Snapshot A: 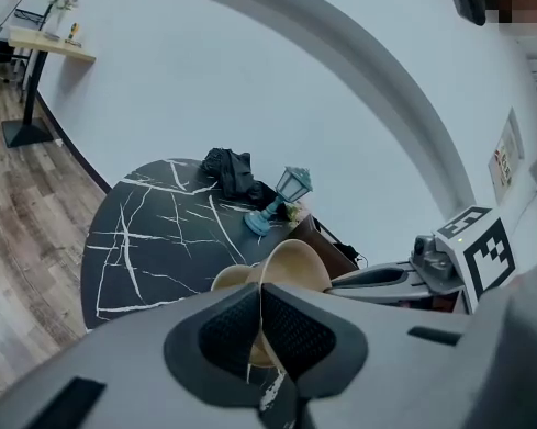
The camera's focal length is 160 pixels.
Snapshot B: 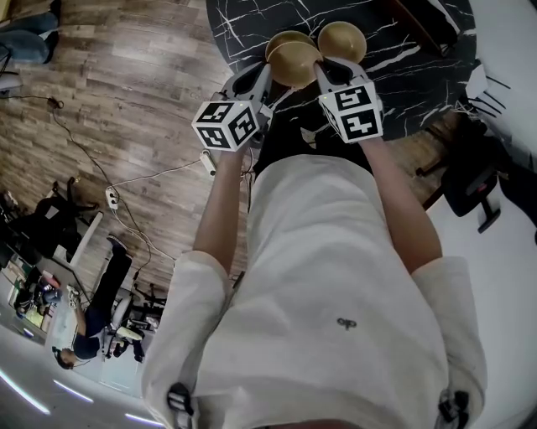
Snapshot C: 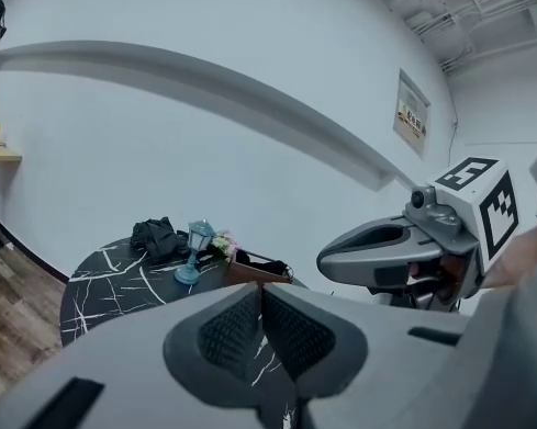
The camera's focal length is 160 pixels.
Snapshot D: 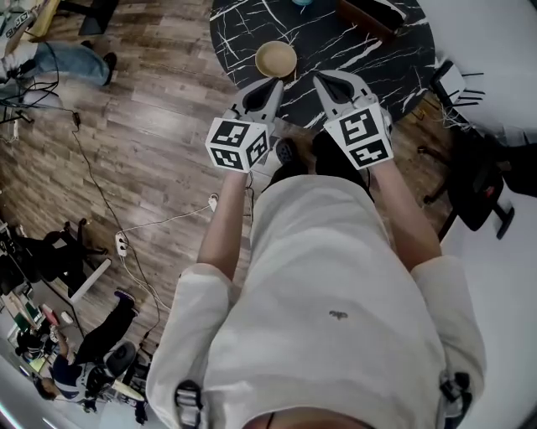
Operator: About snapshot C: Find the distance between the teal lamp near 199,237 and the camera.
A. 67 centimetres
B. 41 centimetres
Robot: B. 41 centimetres
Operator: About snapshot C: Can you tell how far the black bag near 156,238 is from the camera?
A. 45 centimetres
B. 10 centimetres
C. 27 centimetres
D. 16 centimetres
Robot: A. 45 centimetres
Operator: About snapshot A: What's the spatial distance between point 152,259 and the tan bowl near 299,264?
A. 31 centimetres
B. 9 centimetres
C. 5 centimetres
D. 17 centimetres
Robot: D. 17 centimetres
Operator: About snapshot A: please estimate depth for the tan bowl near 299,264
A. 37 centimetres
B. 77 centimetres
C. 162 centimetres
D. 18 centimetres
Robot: D. 18 centimetres
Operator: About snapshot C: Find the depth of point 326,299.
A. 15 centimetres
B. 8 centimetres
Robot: B. 8 centimetres
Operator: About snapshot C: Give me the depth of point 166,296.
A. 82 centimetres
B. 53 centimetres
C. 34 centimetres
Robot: C. 34 centimetres
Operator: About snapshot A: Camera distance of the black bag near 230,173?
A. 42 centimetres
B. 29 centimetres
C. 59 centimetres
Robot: A. 42 centimetres
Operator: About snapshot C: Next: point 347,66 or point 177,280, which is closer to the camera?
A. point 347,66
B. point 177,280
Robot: B. point 177,280
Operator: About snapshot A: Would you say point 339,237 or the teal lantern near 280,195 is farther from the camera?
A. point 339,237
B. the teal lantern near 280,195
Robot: A. point 339,237
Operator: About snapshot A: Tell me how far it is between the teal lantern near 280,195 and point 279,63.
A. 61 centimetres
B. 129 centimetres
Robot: A. 61 centimetres
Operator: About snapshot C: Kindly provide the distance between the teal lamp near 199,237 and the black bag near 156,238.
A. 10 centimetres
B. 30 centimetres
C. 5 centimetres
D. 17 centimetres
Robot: D. 17 centimetres
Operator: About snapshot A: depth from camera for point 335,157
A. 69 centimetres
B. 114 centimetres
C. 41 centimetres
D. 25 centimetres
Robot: A. 69 centimetres
